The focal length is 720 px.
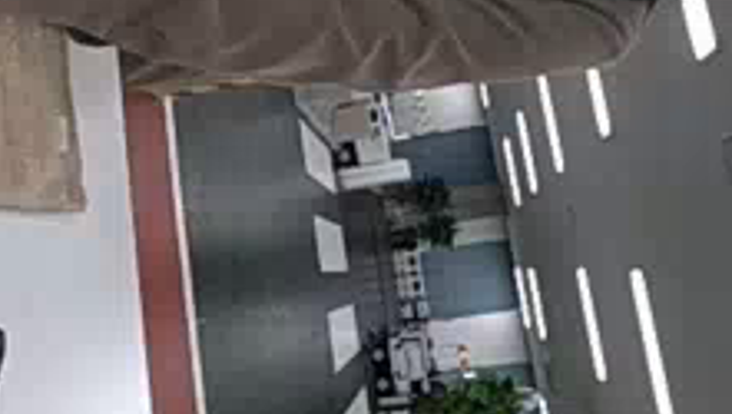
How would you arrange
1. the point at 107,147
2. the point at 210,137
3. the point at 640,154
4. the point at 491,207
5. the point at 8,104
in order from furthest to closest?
the point at 491,207, the point at 640,154, the point at 210,137, the point at 107,147, the point at 8,104

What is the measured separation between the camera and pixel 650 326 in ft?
20.040

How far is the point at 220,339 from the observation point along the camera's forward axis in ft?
11.692

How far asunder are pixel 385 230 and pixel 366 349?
1821 mm

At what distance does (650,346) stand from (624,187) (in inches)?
50.85

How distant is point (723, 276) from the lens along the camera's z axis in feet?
14.716

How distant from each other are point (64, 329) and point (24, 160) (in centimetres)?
13.3

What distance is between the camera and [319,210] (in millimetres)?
7201

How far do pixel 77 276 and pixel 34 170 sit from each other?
99 millimetres

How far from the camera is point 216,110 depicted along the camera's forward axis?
4100mm

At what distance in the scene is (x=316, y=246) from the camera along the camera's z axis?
672.5 cm

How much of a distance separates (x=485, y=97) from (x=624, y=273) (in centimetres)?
379.5

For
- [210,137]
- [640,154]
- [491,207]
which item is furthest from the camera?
[491,207]

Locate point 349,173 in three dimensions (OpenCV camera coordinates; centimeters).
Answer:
(-22.3, -40.6, 864.7)

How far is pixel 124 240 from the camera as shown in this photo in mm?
654

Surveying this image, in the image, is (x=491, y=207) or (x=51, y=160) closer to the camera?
(x=51, y=160)

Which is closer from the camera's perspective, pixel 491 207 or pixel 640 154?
pixel 640 154

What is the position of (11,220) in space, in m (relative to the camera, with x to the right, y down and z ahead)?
(-0.248, 0.010, 0.478)

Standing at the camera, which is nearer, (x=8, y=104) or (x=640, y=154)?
(x=8, y=104)

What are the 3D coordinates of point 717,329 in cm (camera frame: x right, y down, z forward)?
(212.9, 73.9, 473.5)

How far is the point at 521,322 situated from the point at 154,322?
25.539ft

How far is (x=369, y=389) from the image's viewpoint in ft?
28.880

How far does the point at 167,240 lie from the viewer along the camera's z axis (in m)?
3.042
